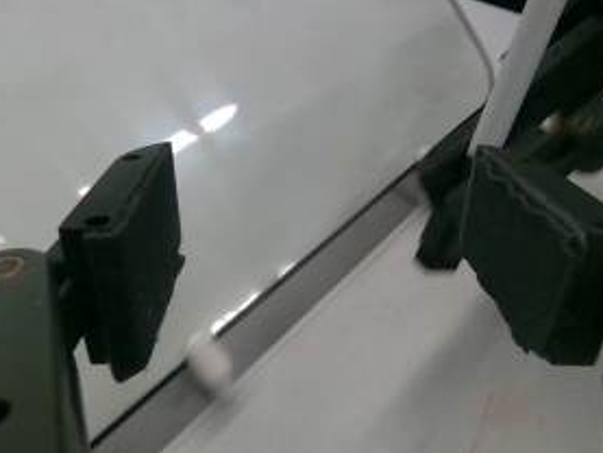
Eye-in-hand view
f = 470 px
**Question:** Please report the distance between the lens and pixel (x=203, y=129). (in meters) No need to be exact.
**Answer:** 0.21 meters.

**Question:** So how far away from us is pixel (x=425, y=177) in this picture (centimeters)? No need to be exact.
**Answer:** 17 centimeters.

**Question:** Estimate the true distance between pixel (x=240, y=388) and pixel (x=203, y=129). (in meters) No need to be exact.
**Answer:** 0.12 meters.

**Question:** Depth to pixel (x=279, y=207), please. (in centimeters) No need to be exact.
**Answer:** 23 centimeters.

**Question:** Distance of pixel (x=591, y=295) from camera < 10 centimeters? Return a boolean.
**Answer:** True

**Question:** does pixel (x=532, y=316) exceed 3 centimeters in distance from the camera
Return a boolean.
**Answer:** True

